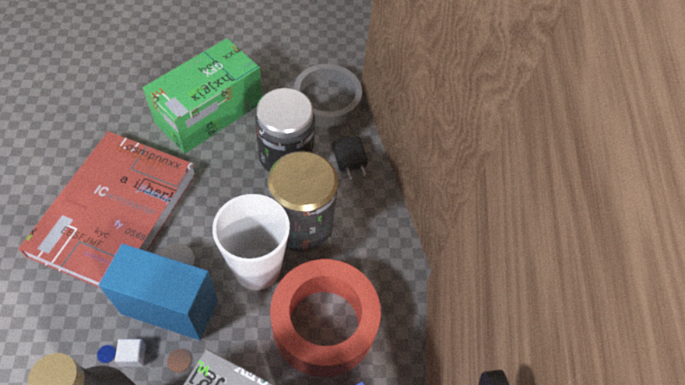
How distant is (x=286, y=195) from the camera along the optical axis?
1.970 ft

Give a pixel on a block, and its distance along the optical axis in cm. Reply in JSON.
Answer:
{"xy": [130, 352], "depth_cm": 59.4}

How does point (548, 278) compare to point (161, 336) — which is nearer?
point (548, 278)

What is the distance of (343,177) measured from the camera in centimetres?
74.6

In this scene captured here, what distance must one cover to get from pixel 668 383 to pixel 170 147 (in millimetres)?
659

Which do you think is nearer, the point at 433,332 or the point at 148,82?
the point at 433,332

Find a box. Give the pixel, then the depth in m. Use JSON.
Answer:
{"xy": [159, 291], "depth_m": 0.564}

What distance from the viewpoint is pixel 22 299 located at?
25.12 inches

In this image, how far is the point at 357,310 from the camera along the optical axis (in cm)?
64.1

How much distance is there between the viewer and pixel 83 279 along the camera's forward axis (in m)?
0.65

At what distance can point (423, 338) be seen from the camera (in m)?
0.65

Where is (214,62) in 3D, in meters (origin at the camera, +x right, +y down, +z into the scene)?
(-0.161, -0.164, 0.736)

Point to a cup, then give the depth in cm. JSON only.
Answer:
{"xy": [252, 239], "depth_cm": 66.6}

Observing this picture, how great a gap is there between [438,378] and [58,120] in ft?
1.88

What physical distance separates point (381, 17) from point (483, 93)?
24.9 cm

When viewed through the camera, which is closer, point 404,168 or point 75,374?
point 75,374

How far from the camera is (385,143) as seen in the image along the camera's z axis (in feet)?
2.50

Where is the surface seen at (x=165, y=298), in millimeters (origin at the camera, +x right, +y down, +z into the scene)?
(-170, 102, 560)

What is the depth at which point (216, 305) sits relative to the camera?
650 millimetres

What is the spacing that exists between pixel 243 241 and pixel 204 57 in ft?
0.81
